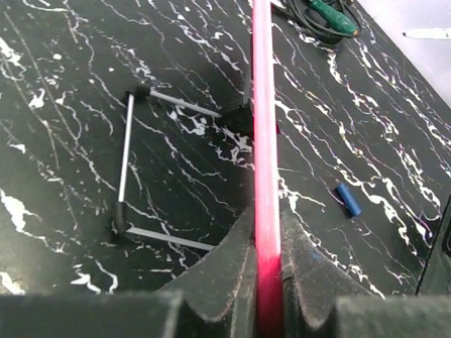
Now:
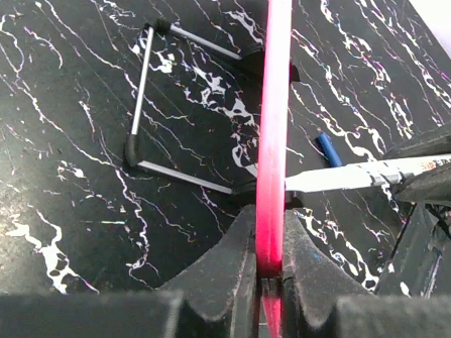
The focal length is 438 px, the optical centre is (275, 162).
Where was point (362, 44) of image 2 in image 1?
[370, 101]
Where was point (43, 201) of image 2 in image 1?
[101, 252]
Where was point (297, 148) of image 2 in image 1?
[318, 198]
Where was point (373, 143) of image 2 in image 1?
[388, 191]
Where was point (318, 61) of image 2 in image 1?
[331, 118]
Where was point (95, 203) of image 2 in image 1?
[145, 253]
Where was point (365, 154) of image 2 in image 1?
[381, 202]
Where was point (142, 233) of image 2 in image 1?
hidden
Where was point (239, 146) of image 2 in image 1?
hidden
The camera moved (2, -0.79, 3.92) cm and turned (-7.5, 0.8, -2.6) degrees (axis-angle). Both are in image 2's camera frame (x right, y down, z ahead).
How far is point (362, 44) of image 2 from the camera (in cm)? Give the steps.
Match in image 1: (370, 101)
Lens distortion: small
Without the rotation = (370, 101) rotated by (7.5, -0.8, 2.6) degrees = (370, 46)
Parallax in x = 370 - 362 = 8 px, too small to triangulate
Depth by eye ~ 63.0 cm
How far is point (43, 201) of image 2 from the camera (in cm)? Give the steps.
Match in image 1: (101, 252)
Lens distortion: small
Without the rotation = (101, 252) rotated by (7.5, -0.8, 2.6) degrees = (94, 186)
Parallax in x = 94 - 43 = 51 px
Pixels from centre = 94 - 275 = -181 px
Depth = (focal length * move right - pixels from centre * move ahead) / parallax = (438 * 2 - (-181) * 3.92) / 51 = (876 - (-709.52)) / 51 = 1585.52 / 51 = 31.1 cm
